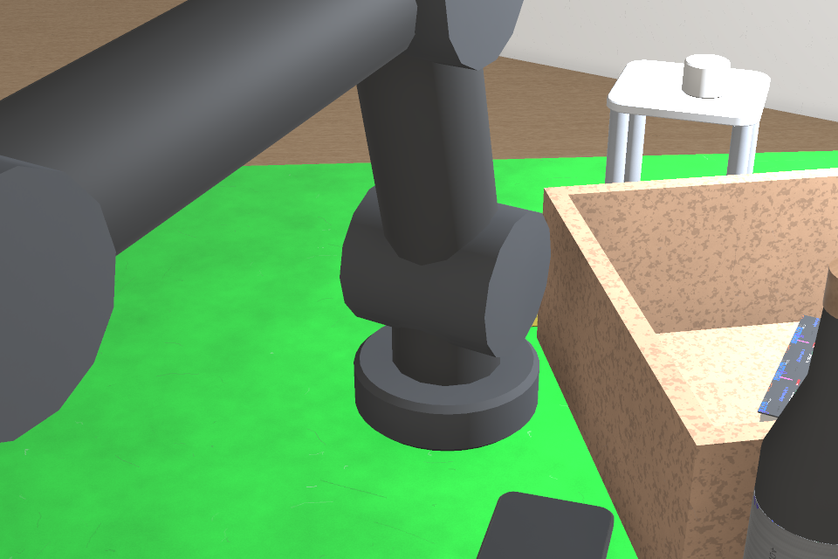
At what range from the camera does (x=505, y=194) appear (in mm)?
1109

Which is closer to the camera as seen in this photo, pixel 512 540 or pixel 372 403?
pixel 512 540

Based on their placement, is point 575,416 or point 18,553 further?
point 575,416

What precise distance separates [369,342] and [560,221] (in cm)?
15.2

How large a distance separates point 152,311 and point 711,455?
49.4 cm

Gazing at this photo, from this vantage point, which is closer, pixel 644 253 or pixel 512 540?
pixel 512 540

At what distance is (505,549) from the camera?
671 millimetres

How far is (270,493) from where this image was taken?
72.8cm

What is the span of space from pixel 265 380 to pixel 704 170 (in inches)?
20.64

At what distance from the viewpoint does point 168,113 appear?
46.1cm

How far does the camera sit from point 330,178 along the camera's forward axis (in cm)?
114.3

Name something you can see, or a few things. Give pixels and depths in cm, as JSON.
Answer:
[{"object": "cylinder", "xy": [705, 76], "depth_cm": 95.5}]

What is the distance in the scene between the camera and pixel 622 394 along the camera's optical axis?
68.1 centimetres

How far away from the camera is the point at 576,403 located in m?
0.786

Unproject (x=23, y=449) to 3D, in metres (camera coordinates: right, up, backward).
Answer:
(-0.252, -0.108, -0.769)

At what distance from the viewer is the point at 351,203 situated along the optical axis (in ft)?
3.585

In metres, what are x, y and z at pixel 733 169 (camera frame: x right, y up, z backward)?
(0.249, 0.087, -0.954)

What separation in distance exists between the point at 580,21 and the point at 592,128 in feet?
1.609
